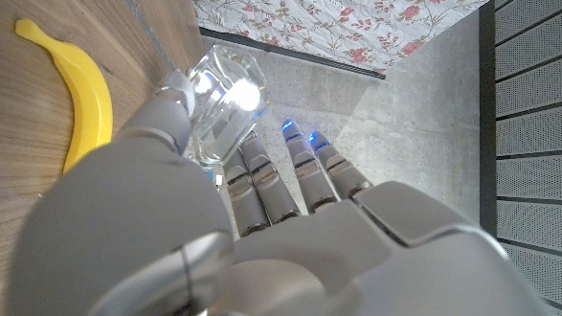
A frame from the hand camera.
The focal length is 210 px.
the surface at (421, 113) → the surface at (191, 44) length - 1126 millimetres.
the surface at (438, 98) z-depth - 1163 millimetres.
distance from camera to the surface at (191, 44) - 720 millimetres.
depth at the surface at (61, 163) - 248 millimetres.
